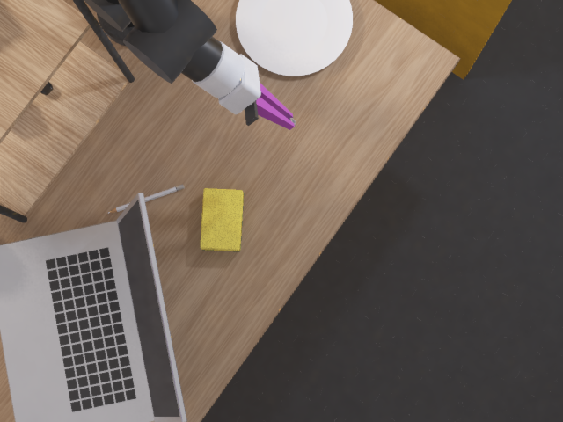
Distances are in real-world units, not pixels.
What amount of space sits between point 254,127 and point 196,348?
40.0cm

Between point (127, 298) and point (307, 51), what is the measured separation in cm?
53.8

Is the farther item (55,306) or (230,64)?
(55,306)

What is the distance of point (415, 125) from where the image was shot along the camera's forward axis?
230.3 cm

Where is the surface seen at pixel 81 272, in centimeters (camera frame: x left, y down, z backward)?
(34.5, 10.7, -163.7)

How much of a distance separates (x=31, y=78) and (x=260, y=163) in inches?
17.77

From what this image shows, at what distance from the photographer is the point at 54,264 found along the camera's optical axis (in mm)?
1640

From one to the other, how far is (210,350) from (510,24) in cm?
120.6

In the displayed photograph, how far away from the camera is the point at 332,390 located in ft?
7.291

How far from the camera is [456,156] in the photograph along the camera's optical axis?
2.290 metres

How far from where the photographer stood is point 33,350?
1.622 meters

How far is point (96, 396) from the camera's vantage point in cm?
160.9

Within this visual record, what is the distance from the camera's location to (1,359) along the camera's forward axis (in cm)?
163.3

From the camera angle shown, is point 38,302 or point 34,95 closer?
point 34,95

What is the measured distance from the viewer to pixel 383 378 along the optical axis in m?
2.223

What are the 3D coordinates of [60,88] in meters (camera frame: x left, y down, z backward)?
(0.393, -0.218, -1.684)
